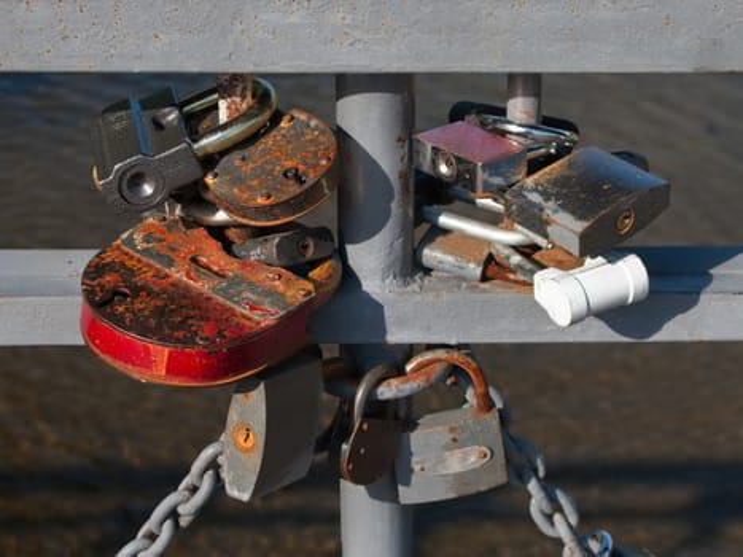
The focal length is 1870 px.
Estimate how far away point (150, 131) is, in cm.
69.0
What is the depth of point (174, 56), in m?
0.633
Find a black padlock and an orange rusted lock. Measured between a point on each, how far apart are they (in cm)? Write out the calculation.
Black padlock: pixel (164, 144), depth ~ 68.5 cm
Orange rusted lock: pixel (193, 307), depth ~ 67.1 cm
Difference across the image ~ 6.1 cm
Depth difference = 68.5 - 67.1 = 1.4 cm
Distance = sqrt(difference across the image**2 + depth difference**2) = sqrt(6.1**2 + 1.4**2) = 6.3 cm
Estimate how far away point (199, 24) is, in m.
0.630
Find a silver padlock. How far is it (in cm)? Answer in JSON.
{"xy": [587, 201], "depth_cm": 67.9}
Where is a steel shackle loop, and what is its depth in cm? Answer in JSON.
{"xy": [234, 124], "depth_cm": 68.8}
